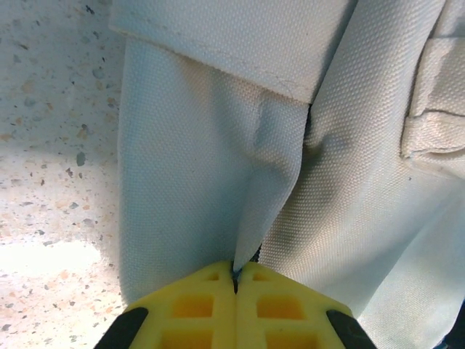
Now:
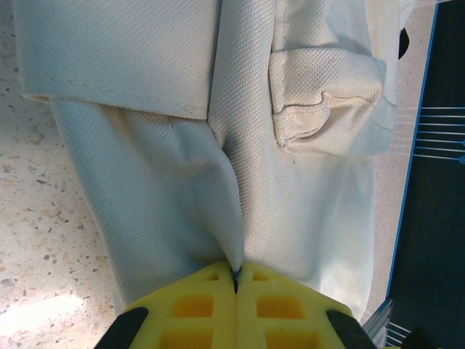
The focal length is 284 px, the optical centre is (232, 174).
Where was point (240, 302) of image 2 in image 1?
on the gripper
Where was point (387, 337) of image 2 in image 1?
out of view
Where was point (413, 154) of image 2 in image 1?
out of view
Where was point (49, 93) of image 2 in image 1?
moved
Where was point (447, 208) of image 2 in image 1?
out of view
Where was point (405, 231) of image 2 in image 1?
out of view
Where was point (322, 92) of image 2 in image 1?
out of view
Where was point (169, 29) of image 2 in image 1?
out of view
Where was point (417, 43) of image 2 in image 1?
out of view
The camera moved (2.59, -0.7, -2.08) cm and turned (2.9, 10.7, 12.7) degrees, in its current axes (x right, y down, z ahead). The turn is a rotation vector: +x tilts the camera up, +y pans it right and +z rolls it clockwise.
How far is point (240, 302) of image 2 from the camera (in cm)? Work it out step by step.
In image 1: it moves with the camera, so can't triangulate
Depth ≈ 6.5 cm
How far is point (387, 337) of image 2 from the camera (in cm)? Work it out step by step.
In image 1: out of view, so can't triangulate
Depth ≈ 72.2 cm
